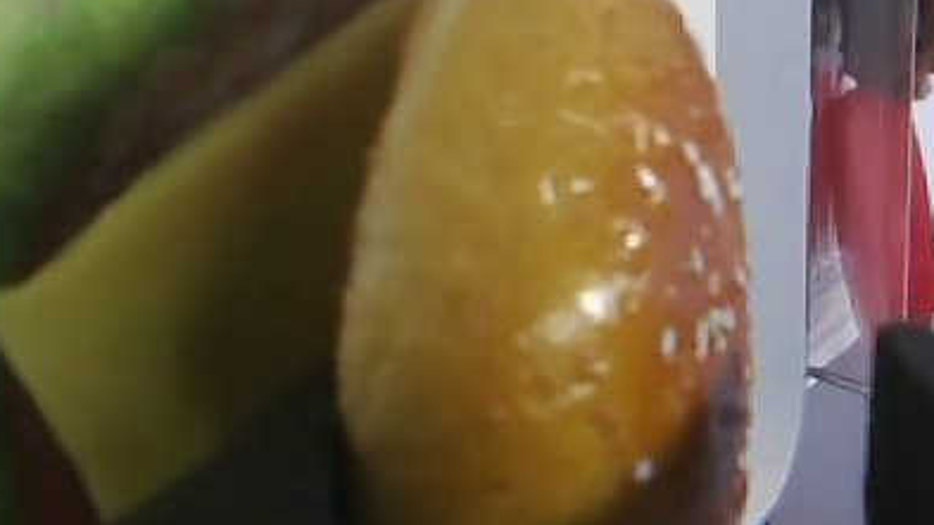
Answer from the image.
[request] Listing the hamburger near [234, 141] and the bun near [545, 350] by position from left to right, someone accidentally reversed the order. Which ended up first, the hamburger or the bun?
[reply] the bun
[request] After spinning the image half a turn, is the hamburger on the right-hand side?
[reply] yes
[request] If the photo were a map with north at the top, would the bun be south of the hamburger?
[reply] yes
